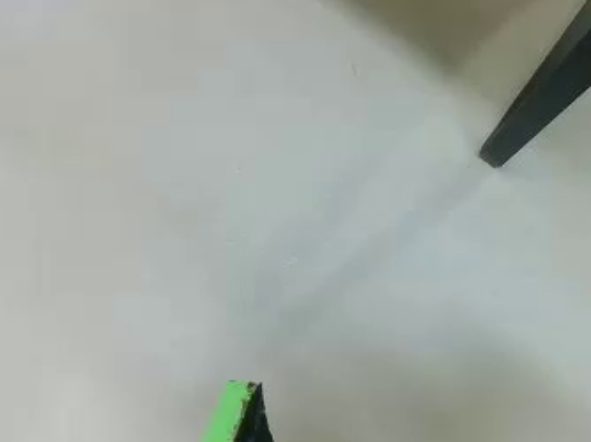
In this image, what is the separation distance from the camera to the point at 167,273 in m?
0.262

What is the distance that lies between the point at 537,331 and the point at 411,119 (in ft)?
0.343

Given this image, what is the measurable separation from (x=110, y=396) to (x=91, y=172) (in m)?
0.095

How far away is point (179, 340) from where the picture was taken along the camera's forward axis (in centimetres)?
25.8

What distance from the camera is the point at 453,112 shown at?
0.264m

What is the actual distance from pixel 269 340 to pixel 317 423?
0.039 metres

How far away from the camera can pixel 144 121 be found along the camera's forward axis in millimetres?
270

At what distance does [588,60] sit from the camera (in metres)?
0.148

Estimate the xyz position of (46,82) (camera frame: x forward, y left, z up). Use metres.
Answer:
(0.275, 0.115, 0.061)

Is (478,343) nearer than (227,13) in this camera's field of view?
Yes

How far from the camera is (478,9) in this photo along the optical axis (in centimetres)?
27.0

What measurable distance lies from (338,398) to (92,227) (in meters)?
0.125

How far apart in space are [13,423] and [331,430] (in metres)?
0.140

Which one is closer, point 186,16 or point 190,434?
point 190,434

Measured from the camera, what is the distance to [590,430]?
0.245 meters

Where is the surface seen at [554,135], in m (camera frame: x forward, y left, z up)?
(0.260, -0.112, 0.037)

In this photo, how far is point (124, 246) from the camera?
26.4cm

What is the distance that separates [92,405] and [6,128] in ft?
0.421

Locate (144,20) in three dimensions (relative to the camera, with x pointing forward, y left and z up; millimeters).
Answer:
(276, 70, 89)

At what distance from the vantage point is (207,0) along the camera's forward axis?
0.276 m
